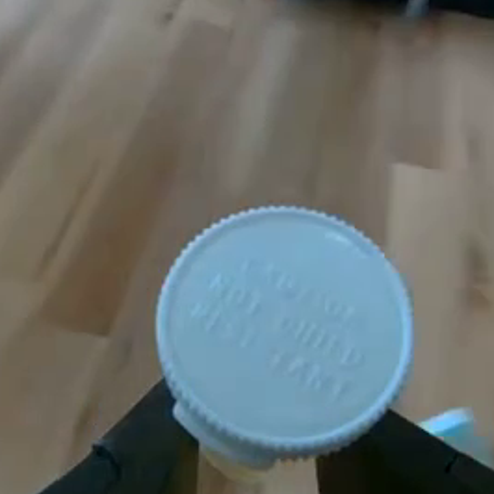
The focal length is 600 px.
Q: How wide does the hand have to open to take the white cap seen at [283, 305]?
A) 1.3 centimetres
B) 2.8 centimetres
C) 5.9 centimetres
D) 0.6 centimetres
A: B)
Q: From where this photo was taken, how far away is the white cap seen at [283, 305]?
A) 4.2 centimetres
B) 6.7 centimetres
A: B)
